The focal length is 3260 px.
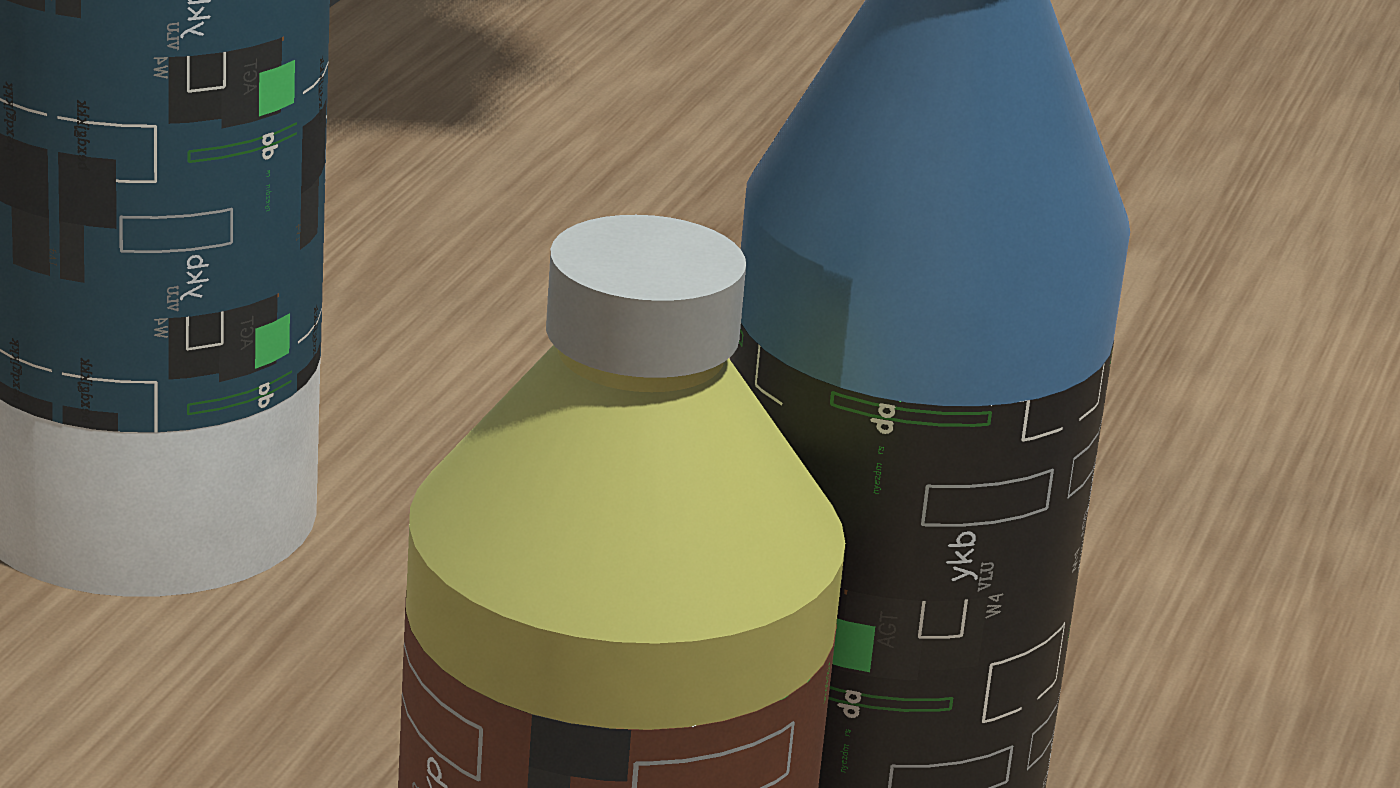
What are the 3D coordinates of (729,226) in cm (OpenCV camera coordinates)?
(0.8, -4.5, 88.2)

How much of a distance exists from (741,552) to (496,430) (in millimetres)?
44

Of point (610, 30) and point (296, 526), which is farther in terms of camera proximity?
point (610, 30)

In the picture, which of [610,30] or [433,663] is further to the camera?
[610,30]

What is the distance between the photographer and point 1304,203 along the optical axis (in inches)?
36.42

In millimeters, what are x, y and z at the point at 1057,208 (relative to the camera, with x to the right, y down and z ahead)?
(58, -30, 530)

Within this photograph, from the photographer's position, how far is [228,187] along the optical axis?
2.156 feet

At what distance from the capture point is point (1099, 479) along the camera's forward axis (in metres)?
0.773

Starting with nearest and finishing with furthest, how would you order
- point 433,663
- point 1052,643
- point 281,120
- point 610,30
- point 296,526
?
point 433,663, point 1052,643, point 281,120, point 296,526, point 610,30

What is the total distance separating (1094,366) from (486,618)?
118 mm

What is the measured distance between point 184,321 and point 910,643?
0.188m

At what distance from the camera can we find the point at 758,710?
0.505 meters

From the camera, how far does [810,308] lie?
0.535 meters

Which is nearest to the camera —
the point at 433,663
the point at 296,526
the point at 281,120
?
the point at 433,663

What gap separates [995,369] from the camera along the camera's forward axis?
1.747 feet

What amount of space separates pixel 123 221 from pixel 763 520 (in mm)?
204

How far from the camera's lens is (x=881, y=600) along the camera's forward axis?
0.552 meters

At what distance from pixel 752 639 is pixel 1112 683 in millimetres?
213

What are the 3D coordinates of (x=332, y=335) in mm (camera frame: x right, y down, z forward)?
(-91, -14, 808)

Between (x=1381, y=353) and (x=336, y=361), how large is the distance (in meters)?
0.269

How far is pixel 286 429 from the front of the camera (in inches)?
27.46

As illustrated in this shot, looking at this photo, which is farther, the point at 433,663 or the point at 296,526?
the point at 296,526

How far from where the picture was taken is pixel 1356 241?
0.905 m
